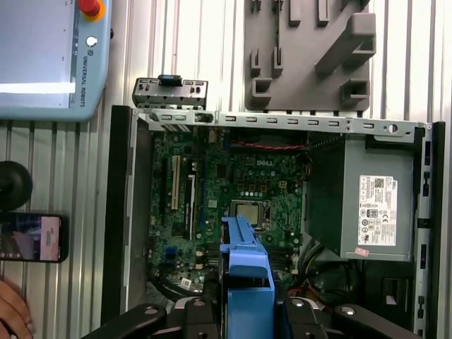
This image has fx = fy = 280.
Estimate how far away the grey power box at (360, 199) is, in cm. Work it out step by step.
Physical span ≈ 13.3 cm
Opposite edges: (357, 258), (365, 139)
Apparent span = √((365 − 357)² + (258 − 139)²) = 119 px
Distance from the camera = focal length × physical span / apparent span = 280 × 13.3 / 119 = 31.3 cm
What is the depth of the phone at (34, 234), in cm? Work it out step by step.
Physical span ≈ 7.9 cm
Opposite edges: (34, 213), (34, 261)
Apparent span = 261 − 213 = 48 px
Distance from the camera = focal length × physical span / apparent span = 280 × 7.9 / 48 = 46.1 cm
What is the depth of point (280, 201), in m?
0.45
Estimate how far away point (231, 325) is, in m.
0.12
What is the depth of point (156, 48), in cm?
47.2
